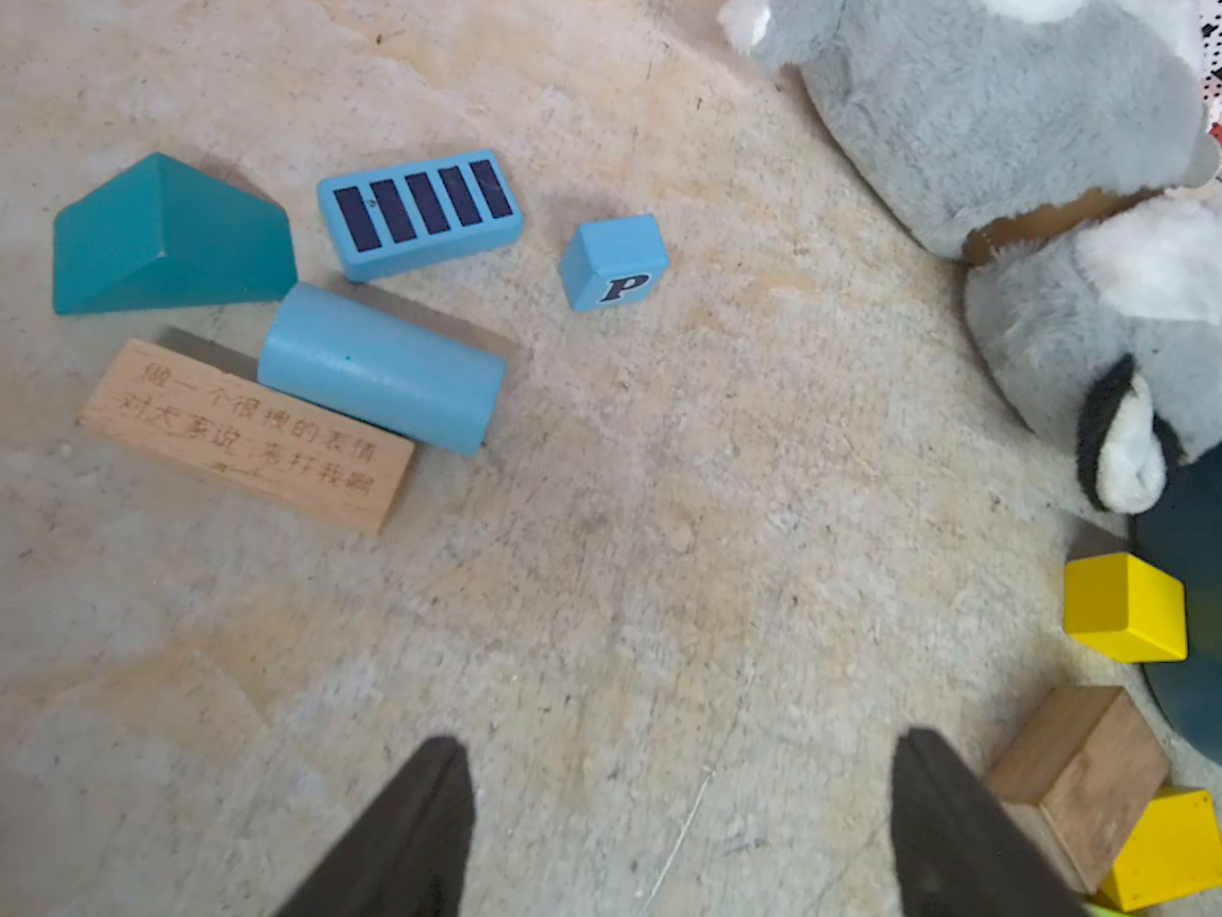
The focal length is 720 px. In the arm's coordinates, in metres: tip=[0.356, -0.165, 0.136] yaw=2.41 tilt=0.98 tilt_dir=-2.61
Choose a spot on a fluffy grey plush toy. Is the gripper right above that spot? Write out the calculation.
Fluffy grey plush toy: pixel (990, 42)
Where the gripper would land: (493, 747)
Gap right in the picture ~ 0.134 m
Gap up in the picture ~ 0.212 m
Picture right, in the arm's axes = (cos(yaw), sin(yaw)) = (cos(2.41), sin(2.41)) = (-0.744, 0.668)
Picture up, in the arm's axes = (-sin(yaw), cos(yaw)) = (-0.668, -0.744)
Move = gap right * picture right + gap up * picture up = 0.134 * (-0.744, 0.668) + 0.212 * (-0.668, -0.744) = (-0.241, -0.068) m
Target = tip + move = (0.356, -0.165) + (-0.241, -0.068) = (0.115, -0.233) m
Length of the move = sqrt((-0.241)**2 + (-0.068)**2) = 0.250 m
Lined up (within 0.02 m)? 0.250 >= 0.02, so no
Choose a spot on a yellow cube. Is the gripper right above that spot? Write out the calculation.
Yellow cube: pixel (1126, 602)
Where the gripper would land: (493, 747)
Gap right in the picture ~ 0.227 m
Gap up in the picture ~ 0.045 m
Picture right, in the arm's axes = (cos(yaw), sin(yaw)) = (cos(2.41), sin(2.41)) = (-0.744, 0.668)
Picture up, in the arm's axes = (-sin(yaw), cos(yaw)) = (-0.668, -0.744)
Move = gap right * picture right + gap up * picture up = 0.227 * (-0.744, 0.668) + 0.045 * (-0.668, -0.744) = (-0.199, 0.118) m
Target = tip + move = (0.356, -0.165) + (-0.199, 0.118) = (0.157, -0.047) m
Length of the move = sqrt((-0.199)**2 + 0.118**2) = 0.231 m
Lined up (within 0.02 m)? 0.231 >= 0.02, so no
